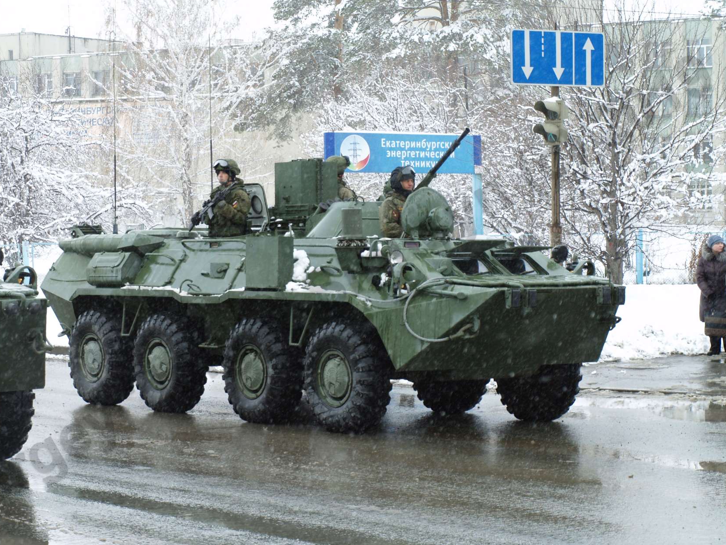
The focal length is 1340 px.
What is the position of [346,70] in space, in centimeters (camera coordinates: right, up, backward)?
(-43, 536, -3565)

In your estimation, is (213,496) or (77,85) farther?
(77,85)

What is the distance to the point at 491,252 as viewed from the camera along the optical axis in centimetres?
1112

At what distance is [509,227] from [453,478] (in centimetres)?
1631

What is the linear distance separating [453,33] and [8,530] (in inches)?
1101

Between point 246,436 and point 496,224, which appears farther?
point 496,224

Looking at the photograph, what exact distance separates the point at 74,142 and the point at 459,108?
9.78 metres

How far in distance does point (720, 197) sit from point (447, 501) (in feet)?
129

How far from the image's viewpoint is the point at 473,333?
982 cm

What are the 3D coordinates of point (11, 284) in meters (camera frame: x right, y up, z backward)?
(-2.43, -0.08, -9.24)

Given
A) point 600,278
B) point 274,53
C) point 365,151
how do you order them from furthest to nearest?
point 274,53 > point 365,151 > point 600,278

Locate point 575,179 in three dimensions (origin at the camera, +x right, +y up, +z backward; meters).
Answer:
(3.39, 1.48, -21.58)

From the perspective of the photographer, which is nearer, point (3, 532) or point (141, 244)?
point (3, 532)

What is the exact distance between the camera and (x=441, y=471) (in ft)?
28.4

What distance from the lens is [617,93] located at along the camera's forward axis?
71.0 feet

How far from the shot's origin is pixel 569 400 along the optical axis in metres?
11.2

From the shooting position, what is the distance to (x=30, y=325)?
8735 mm

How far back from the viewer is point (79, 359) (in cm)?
1298

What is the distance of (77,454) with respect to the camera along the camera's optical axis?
372 inches

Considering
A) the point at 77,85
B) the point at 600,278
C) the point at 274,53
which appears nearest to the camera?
the point at 600,278

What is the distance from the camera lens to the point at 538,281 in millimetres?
10435

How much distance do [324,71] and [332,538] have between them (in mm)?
30740

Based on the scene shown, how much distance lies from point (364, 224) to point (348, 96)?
2460 cm
